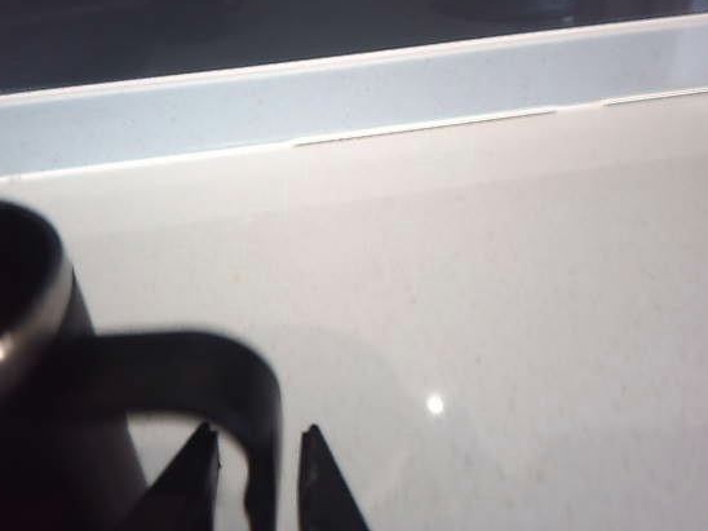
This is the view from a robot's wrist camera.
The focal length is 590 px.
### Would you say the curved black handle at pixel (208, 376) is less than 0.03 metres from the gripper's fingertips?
yes

